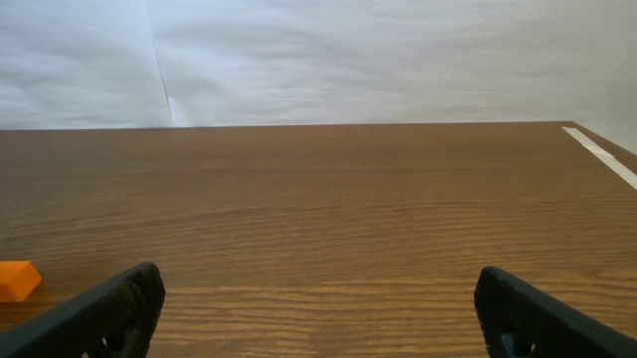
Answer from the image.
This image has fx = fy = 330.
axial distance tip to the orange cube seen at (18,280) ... 136 millimeters
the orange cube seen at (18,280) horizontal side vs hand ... left
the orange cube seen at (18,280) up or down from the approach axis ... down
